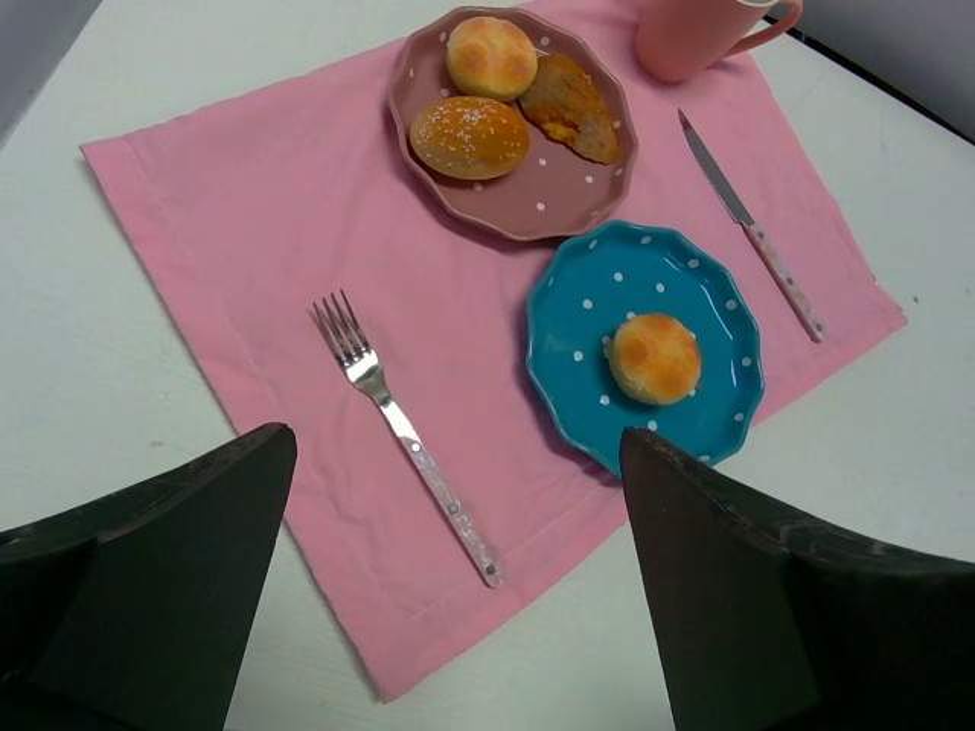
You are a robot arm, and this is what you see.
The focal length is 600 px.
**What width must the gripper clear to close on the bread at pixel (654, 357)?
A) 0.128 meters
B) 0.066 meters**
B

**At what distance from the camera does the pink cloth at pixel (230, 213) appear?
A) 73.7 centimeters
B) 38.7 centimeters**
B

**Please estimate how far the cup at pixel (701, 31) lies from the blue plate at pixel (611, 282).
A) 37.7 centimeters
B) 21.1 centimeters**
B

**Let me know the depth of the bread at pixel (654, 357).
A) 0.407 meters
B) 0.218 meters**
A

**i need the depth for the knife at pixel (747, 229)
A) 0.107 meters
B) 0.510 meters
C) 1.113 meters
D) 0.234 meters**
B

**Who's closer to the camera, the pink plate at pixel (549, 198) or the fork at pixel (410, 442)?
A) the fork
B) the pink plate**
A

